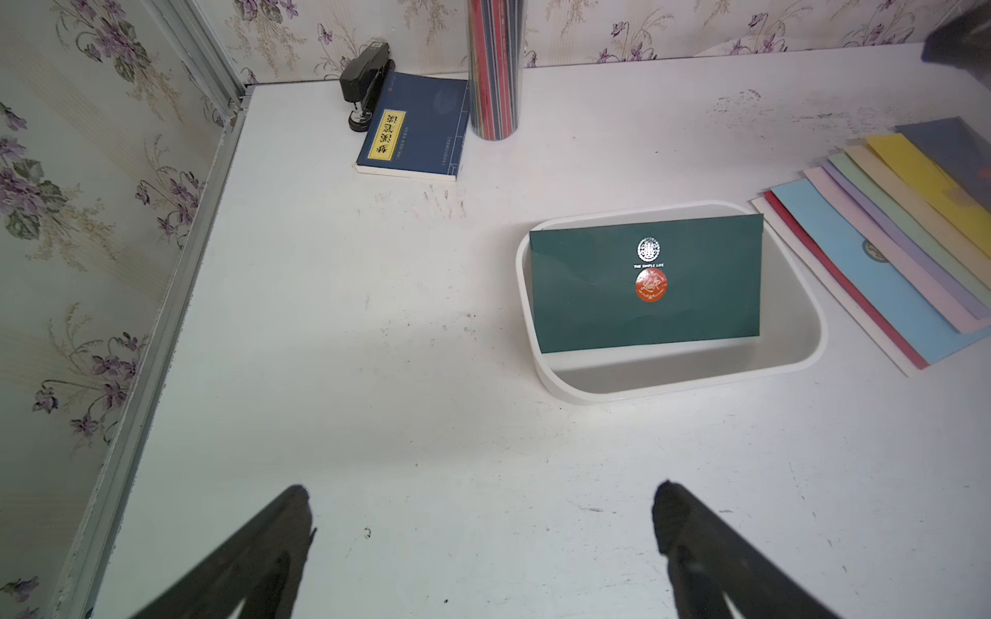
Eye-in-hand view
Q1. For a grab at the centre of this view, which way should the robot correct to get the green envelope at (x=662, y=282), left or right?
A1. Right

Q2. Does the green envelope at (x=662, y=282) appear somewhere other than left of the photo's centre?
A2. Yes

